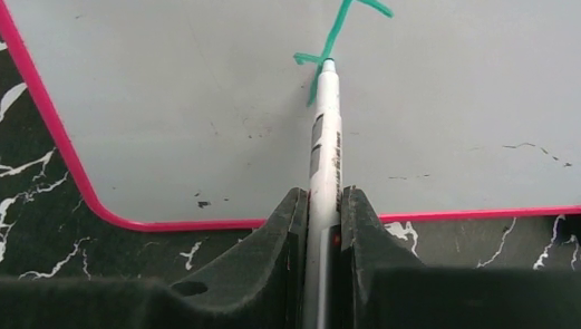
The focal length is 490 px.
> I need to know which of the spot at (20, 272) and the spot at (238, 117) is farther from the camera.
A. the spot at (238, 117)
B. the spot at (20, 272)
B
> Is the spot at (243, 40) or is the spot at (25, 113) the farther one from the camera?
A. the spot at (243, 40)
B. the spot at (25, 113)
B
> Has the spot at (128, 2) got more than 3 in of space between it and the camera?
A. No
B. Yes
B
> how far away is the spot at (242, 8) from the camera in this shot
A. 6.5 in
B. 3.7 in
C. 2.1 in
A
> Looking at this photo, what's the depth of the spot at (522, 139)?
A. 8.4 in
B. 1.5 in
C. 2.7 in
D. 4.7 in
A
